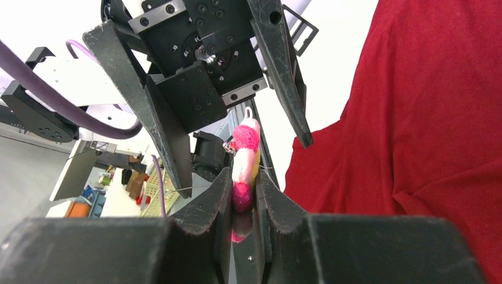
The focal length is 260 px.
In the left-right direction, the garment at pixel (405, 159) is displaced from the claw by 18 cm to the right.
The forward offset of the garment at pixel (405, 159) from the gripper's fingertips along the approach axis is 9 cm.
